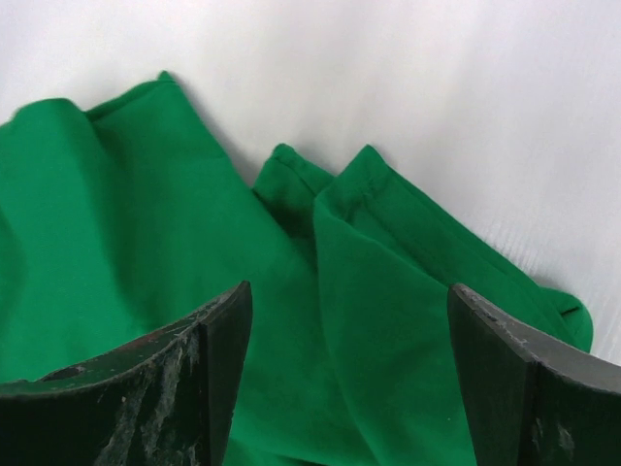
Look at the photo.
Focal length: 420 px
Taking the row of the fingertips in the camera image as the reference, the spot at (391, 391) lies below it.
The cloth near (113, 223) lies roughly 10.5 centimetres from the fingertips.
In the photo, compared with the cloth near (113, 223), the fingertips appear lower.
